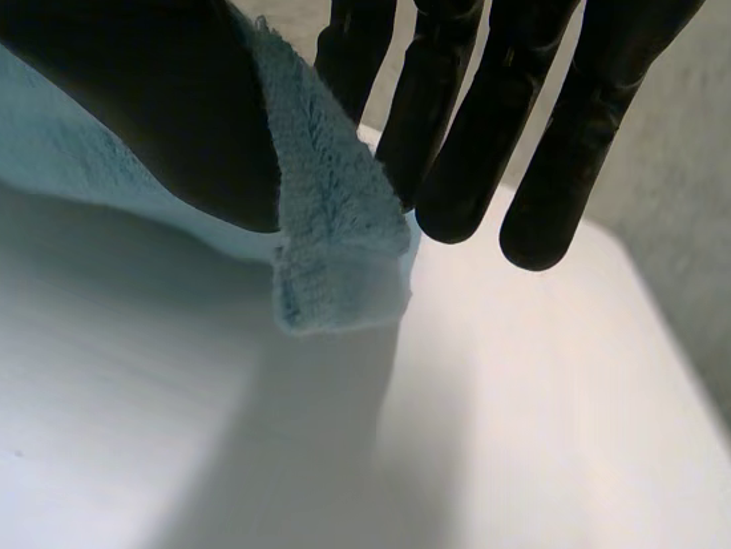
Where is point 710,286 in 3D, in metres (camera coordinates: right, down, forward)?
(0.478, 0.017, 0.715)

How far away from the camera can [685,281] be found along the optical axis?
718mm

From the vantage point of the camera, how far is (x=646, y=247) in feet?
2.321

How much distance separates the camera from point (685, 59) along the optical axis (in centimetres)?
59.6

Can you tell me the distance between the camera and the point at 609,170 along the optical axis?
671 mm

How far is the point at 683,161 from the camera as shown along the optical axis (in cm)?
64.8

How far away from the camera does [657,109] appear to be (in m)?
0.626

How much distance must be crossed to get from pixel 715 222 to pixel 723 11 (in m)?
0.258

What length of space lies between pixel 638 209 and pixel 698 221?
0.255 feet

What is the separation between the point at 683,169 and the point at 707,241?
10.9 cm

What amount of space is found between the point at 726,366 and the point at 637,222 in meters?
0.274

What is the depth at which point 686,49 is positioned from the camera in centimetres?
59.1

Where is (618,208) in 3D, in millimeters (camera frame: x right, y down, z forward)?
(338, -89, 690)

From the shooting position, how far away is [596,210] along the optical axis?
695 mm

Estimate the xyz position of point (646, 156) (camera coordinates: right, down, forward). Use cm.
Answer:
(35.8, -15.1, 65.3)

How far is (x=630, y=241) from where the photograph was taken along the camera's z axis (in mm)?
708
